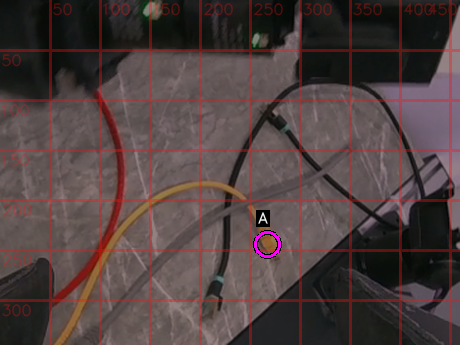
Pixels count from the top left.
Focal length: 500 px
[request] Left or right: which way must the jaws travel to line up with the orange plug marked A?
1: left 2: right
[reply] 2: right
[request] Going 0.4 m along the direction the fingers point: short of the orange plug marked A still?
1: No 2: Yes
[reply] 1: No
